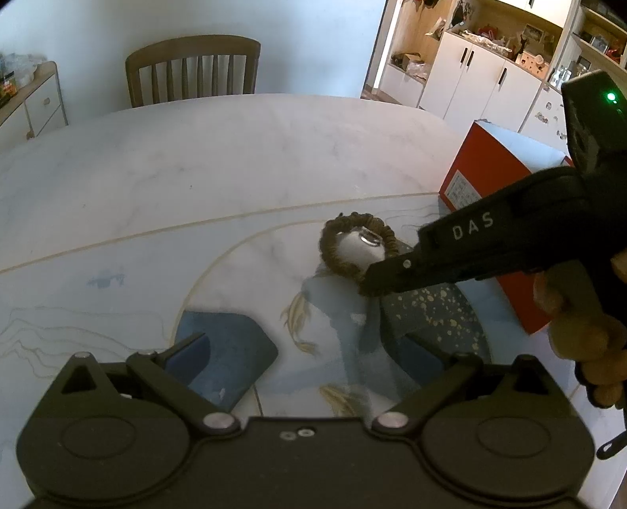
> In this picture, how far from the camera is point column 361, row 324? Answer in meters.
about 0.195 m
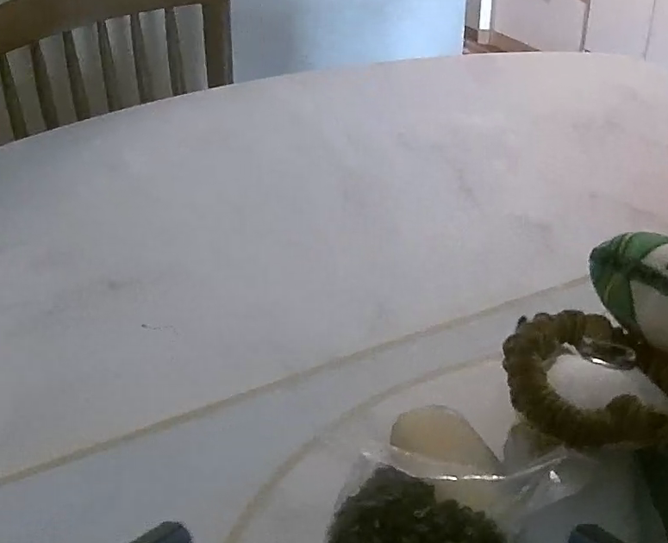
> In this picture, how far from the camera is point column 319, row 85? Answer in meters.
about 0.433 m
